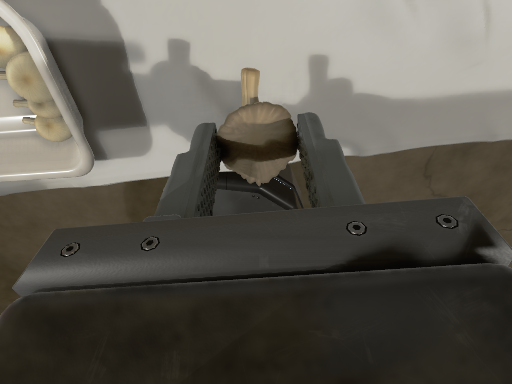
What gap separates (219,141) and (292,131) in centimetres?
3.6

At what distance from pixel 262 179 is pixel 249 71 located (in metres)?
0.057

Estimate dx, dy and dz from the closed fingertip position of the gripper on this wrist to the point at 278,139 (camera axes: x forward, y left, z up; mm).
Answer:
(-15, -10, -5)

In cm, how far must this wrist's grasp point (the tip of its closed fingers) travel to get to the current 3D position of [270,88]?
4.2

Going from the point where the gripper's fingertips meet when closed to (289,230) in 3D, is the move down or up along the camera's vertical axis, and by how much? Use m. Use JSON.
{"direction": "down", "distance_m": 0.040}

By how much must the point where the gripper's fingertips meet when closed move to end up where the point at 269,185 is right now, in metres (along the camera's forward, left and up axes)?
(0.730, -0.039, -0.011)

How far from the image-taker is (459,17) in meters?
0.160

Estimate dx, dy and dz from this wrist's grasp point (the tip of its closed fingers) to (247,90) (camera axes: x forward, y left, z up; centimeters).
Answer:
(-2.4, 0.5, 1.5)

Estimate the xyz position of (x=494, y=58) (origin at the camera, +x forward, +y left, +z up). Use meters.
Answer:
(0.177, -0.140, 0.079)

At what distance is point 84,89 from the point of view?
7.37 inches

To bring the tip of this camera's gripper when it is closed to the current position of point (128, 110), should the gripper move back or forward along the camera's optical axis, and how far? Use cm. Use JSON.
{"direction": "forward", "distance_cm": 3.4}

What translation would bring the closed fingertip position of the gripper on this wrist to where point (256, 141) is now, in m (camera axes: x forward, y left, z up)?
(-0.016, 0.001, -0.006)

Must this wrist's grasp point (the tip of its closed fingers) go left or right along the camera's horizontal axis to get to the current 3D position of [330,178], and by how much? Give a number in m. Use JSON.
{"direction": "right", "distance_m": 0.026}

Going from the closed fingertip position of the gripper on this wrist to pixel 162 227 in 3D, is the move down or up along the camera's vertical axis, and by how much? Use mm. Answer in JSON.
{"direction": "down", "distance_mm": 40}

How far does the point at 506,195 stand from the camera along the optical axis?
4.016ft

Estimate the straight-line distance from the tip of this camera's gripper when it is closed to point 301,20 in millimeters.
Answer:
67

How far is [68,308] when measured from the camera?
2.43 inches

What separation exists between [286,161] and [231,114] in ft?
0.139

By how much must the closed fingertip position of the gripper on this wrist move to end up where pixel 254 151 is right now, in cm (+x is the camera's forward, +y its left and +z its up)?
(-1.2, 0.2, -1.1)

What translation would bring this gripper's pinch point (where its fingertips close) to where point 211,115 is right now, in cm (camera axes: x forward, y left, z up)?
(3.1, 3.0, 1.8)
